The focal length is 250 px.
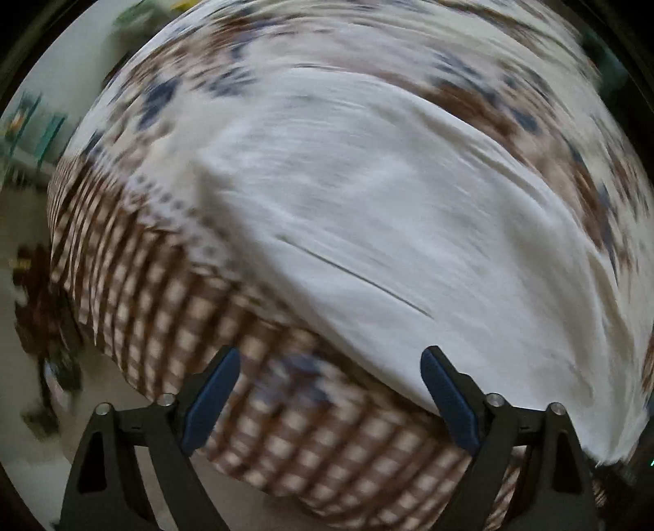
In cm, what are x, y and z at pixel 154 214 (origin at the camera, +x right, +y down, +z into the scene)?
(-17.8, -6.2, 20.6)

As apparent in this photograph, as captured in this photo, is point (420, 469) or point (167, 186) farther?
point (167, 186)

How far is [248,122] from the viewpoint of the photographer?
213mm

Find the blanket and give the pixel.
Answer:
(155, 286)

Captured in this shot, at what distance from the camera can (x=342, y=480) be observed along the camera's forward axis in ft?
0.545

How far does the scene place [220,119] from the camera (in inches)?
8.58

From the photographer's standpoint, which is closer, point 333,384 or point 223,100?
point 333,384

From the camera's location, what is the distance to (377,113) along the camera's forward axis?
203 mm

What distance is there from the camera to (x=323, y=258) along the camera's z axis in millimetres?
190

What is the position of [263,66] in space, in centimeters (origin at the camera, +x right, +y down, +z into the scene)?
(-8.2, -26.5, 22.7)

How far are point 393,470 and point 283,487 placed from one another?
104 millimetres

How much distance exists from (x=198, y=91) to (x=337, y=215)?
268mm

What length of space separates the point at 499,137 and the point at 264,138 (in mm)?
250

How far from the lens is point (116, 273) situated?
207 mm

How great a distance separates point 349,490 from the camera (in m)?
0.164

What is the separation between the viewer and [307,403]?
17.7 cm

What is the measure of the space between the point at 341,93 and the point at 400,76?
77 millimetres
